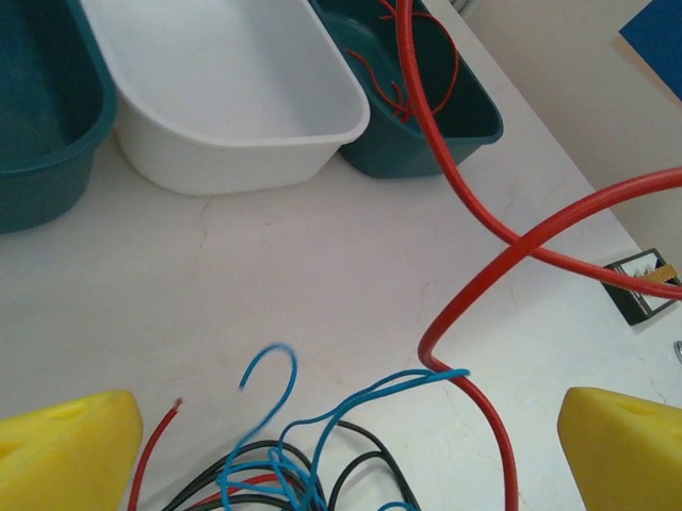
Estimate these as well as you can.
**Hooking the dark teal plastic tub at column 58, row 93 and towing it rightward across the picture would take it which way, toward the centre or away from the centre?**
toward the centre

**To find the dark teal plastic tub at column 58, row 93 in a copy of this photo flipped top-to-bottom, should you look on the left or right?**
left

